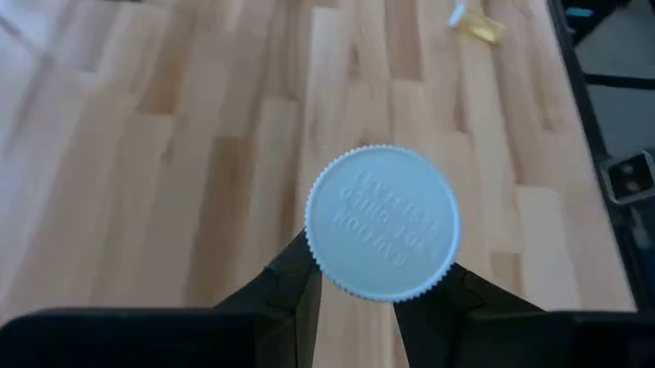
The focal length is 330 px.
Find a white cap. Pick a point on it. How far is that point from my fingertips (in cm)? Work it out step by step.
Where the fingertips would meet: pixel (360, 244), depth ≈ 11.0 cm
White cap: pixel (381, 210), depth ≈ 6.2 cm
Forward = object depth − fingertip depth = 6.2 − 11.0 = -4.8 cm
Right of the fingertips ≈ 0.0 cm
Down from the fingertips ≈ -1.5 cm
Total distance = √(forward² + right² + down²) = √((-4.8)² + 0.0² + (-1.5)²) = 5.0 cm
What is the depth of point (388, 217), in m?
0.06
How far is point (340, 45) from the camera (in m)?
0.39
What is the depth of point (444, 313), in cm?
6.4
